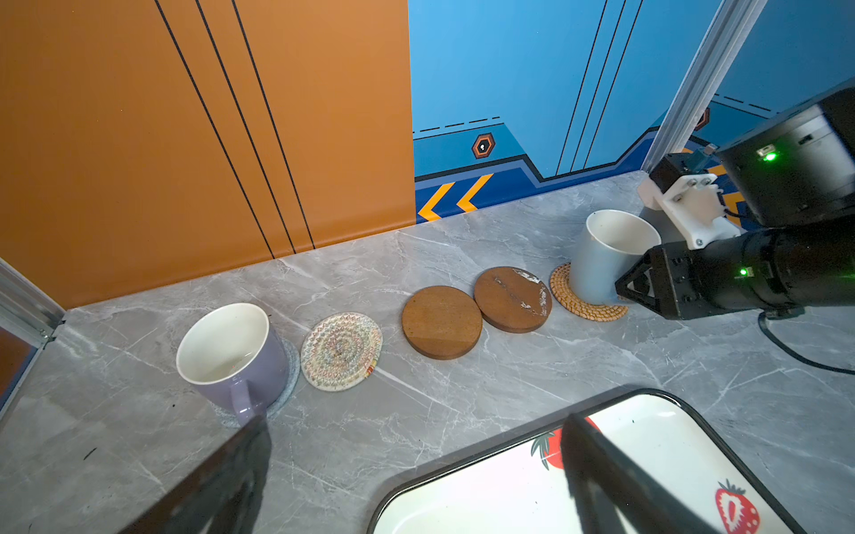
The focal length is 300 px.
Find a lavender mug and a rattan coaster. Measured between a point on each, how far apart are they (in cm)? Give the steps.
Lavender mug: at (230, 358), depth ≈ 35.6 cm
Rattan coaster: at (339, 353), depth ≈ 38.4 cm
Difference in the image plane ≈ 12.3 cm
Depth difference = 38.4 − 35.6 = 2.8 cm
Straight-line distance = √(difference in the image plane² + depth difference²) = √(12.3² + 2.8²) = 12.6 cm
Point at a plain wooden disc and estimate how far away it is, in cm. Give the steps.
Position in the image: (441, 317)
Edge pixels: (401, 323), (482, 323)
Span in pixels = 482 − 401 = 81 px
True span ≈ 10.9 cm
Depth = focal length × true span ÷ span in pixels = 300 × 10.9 ÷ 81 = 40.4 cm
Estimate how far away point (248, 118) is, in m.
0.40
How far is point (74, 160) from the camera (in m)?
0.37
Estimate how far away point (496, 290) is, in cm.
44.1
